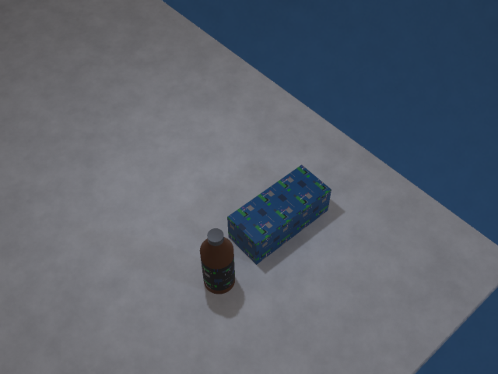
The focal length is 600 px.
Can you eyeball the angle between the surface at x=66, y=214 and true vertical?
Around 90 deg.
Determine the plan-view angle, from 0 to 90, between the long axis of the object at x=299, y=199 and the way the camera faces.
Around 49 deg.
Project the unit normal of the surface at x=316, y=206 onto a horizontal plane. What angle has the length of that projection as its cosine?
Around 0 deg.
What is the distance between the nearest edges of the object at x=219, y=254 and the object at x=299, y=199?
Around 1.9 inches.
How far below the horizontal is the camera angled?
Around 52 deg.
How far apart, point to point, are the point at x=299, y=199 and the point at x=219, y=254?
Around 9.3 inches.
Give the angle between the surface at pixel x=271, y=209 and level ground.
Around 0 deg.
